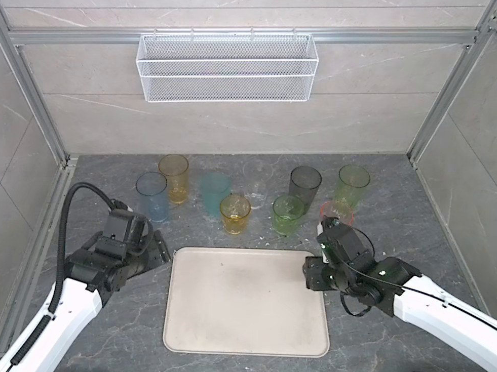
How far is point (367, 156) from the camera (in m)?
1.244
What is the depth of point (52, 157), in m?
1.230
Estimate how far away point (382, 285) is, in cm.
56.3
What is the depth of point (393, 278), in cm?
57.0
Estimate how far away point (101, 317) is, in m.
0.890
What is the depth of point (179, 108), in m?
1.129
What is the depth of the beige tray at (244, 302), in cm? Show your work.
Opposite edges: (165, 302), (324, 302)
Actual span ≈ 39.3 cm
Apparent span = 324 − 165 = 159 px
Focal length ≈ 370 px
Distance = focal length × actual span ÷ apparent span = 370 × 39.3 ÷ 159 = 91.5 cm
